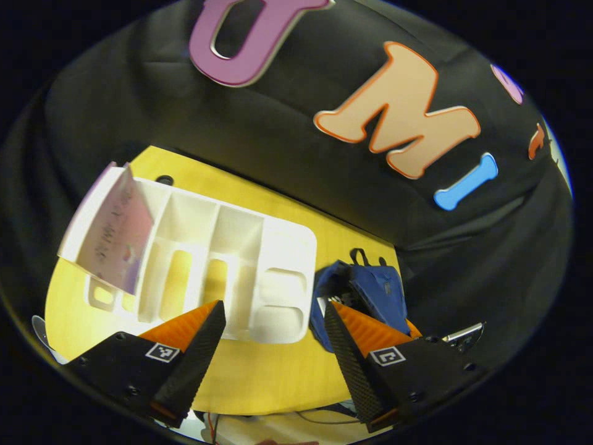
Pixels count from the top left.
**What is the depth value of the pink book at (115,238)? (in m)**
0.192 m

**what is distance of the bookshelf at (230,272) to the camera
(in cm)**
42.5 cm

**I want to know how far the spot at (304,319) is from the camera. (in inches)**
11.6 in

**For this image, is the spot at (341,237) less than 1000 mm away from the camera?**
yep

